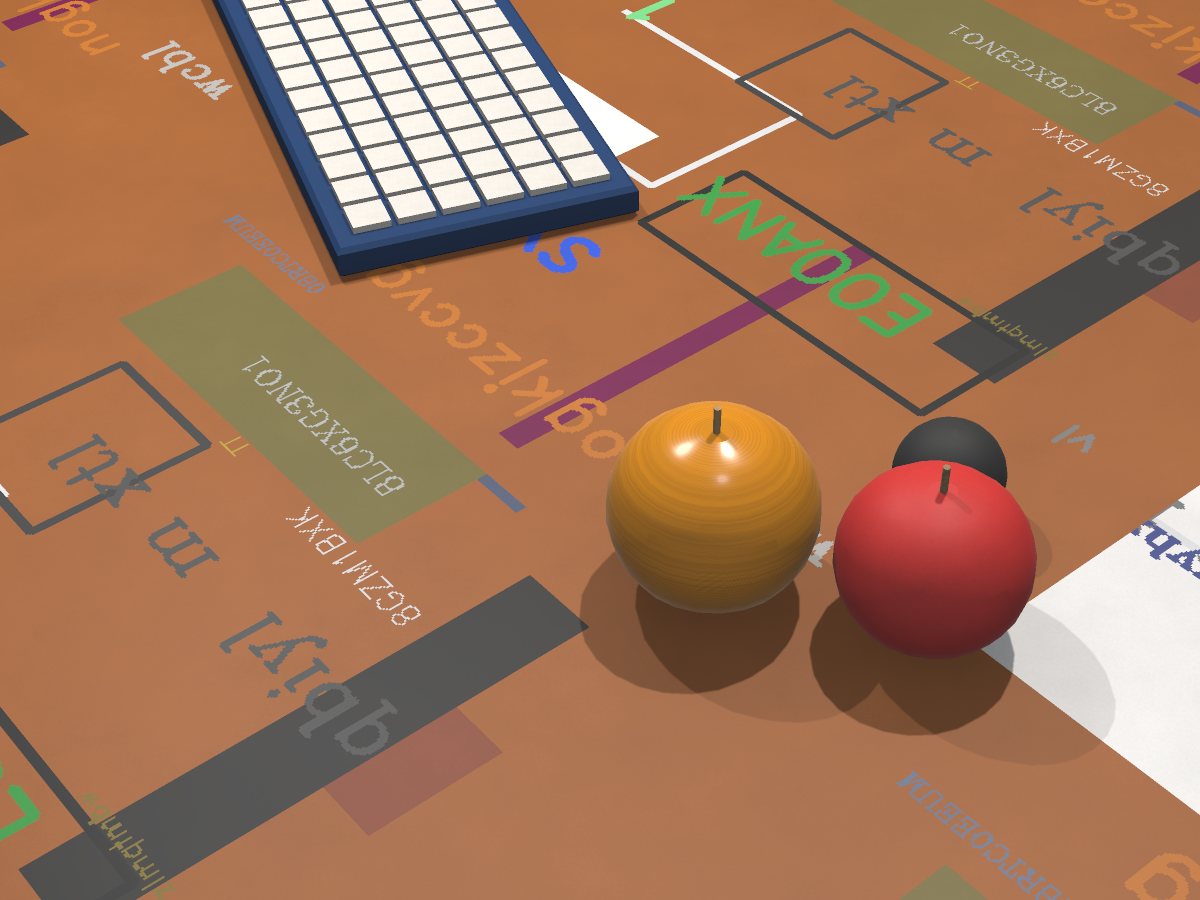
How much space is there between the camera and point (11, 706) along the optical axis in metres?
0.668

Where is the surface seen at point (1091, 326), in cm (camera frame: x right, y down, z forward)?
(19.3, -4.9, 81.4)

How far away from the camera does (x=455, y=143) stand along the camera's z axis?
884 millimetres

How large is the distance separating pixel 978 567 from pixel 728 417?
3.72 inches

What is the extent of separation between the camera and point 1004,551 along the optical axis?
64.7 centimetres

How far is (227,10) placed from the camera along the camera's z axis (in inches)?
38.45

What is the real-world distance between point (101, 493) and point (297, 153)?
0.206 meters

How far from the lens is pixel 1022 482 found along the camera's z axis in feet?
2.446

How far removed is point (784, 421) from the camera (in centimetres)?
77.2

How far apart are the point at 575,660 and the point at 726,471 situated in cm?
8.3

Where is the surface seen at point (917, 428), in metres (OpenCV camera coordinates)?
(0.110, -0.007, 0.716)

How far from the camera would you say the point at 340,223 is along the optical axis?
84.5 cm

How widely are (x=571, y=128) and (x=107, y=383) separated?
9.16 inches

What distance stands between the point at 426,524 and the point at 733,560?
128 mm

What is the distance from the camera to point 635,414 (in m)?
0.775

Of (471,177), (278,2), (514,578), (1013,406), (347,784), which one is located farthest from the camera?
(278,2)

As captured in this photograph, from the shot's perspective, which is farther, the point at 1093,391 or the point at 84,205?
the point at 84,205

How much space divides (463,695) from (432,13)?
0.412 metres

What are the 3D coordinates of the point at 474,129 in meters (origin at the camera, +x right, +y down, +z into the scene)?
(-0.054, -0.138, 0.892)

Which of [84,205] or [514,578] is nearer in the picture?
[514,578]

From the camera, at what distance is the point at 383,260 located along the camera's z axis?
0.841 metres

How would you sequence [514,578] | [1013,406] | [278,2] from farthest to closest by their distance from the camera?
1. [278,2]
2. [1013,406]
3. [514,578]
